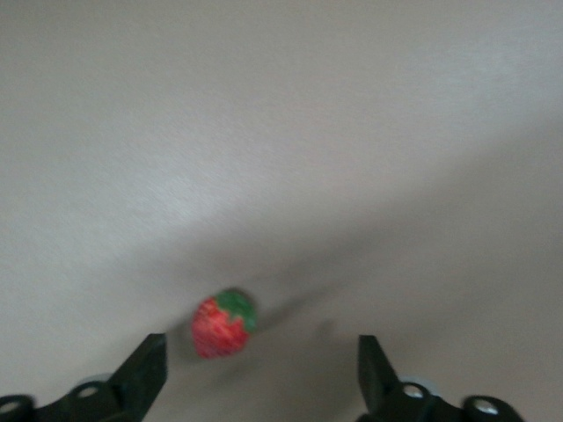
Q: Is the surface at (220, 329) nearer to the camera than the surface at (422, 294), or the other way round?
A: The surface at (220, 329)
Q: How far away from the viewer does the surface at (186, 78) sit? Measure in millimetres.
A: 199 mm
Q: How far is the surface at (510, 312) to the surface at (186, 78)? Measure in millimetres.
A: 259 mm
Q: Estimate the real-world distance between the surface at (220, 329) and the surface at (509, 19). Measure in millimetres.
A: 282 mm
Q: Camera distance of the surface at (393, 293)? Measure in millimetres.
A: 216 mm
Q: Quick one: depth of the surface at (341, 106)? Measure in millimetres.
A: 214 mm
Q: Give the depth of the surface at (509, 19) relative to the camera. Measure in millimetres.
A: 238 mm
